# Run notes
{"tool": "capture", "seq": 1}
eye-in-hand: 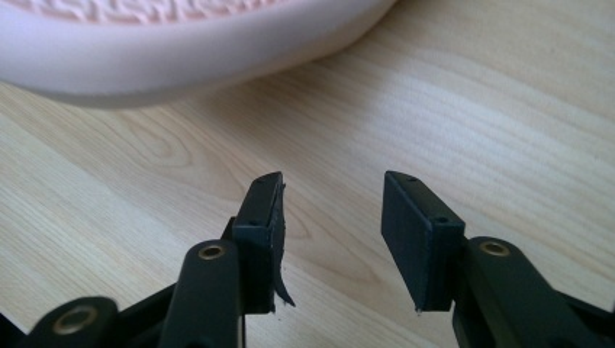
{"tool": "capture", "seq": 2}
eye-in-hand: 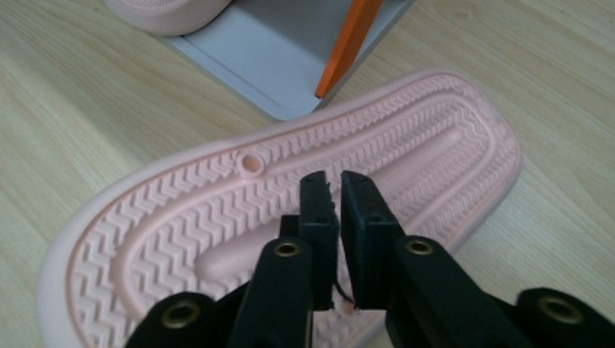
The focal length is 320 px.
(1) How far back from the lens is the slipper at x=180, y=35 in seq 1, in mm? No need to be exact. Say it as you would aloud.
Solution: eighty-one millimetres
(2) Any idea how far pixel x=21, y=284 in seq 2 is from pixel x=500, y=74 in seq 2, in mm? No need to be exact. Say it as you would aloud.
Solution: three hundred seventy-one millimetres
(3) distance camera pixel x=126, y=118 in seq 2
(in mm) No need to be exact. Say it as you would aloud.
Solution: two hundred forty-one millimetres
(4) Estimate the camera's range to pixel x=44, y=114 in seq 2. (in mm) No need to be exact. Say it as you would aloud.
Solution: two hundred forty-six millimetres
